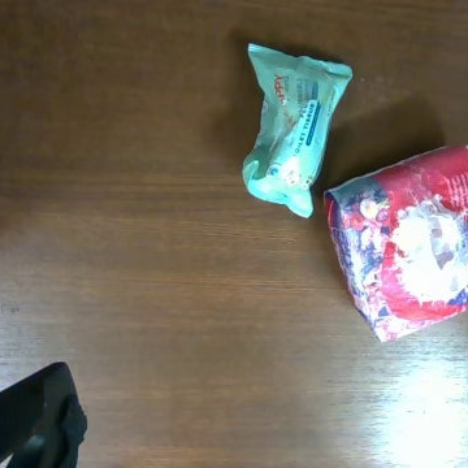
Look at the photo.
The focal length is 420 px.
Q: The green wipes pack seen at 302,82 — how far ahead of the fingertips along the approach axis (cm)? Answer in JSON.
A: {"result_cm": 26.0}
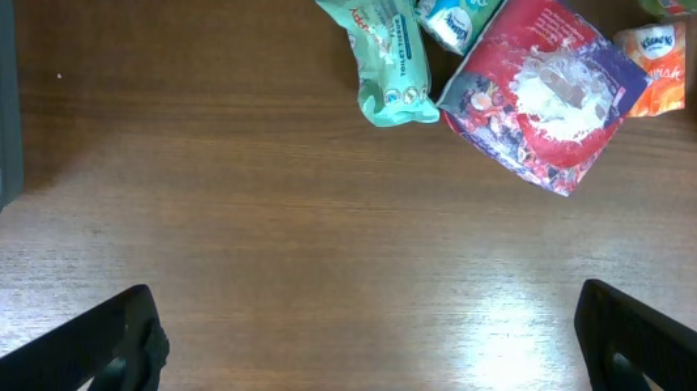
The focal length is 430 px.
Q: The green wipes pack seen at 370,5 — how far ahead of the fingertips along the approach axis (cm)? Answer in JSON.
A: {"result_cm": 25.8}
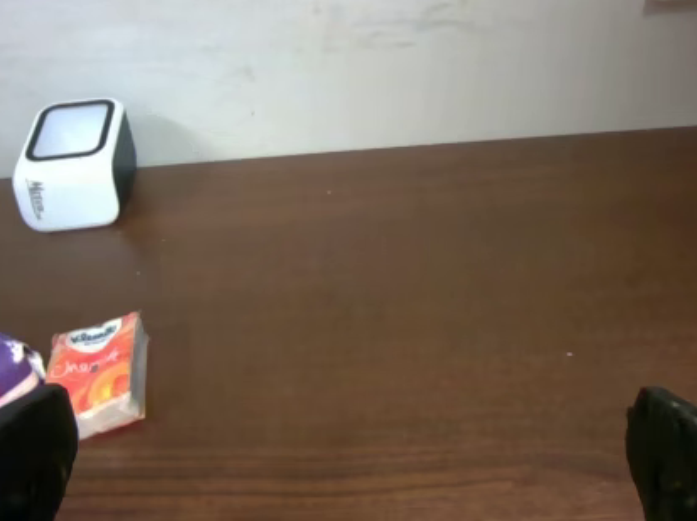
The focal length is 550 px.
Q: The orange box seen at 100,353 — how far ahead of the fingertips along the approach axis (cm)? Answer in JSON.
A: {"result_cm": 18.9}
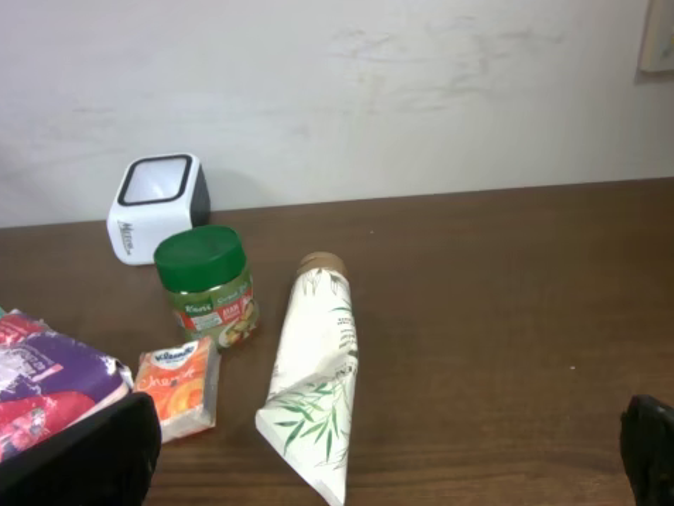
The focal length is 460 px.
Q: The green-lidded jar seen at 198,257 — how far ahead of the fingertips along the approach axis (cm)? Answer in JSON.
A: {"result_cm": 23.6}
